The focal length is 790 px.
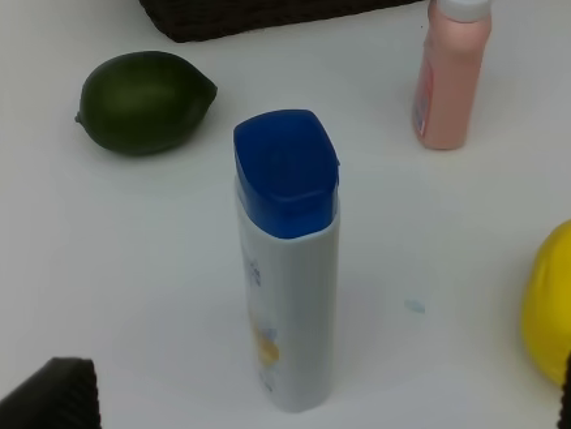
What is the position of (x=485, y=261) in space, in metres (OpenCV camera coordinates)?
(0.112, 0.026, 0.440)

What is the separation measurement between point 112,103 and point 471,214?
21.5cm

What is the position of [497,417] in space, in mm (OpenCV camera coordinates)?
(103, 99, 389)

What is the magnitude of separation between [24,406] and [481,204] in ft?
1.28

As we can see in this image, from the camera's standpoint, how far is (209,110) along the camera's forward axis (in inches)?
19.90

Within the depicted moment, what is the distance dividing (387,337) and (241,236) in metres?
0.16

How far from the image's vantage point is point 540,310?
0.37m

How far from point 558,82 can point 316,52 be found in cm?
16.2

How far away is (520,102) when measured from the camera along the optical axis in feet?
1.67

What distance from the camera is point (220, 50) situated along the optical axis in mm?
535

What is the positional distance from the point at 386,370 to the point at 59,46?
1.018ft

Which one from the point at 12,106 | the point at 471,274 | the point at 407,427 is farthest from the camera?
the point at 12,106

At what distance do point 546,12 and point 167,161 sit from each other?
0.29 meters

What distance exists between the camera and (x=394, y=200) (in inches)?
18.27

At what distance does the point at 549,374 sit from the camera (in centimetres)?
37.5

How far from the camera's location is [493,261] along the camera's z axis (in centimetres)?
44.0

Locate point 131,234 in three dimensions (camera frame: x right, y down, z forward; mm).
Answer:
(-87, 11, 452)

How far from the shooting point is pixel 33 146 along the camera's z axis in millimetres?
487

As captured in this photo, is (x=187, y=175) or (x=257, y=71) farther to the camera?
(x=257, y=71)

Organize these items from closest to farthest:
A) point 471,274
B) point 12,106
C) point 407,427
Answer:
point 407,427
point 471,274
point 12,106

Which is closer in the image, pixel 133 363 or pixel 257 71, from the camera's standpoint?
pixel 133 363

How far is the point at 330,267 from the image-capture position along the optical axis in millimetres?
286

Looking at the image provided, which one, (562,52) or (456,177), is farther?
(562,52)
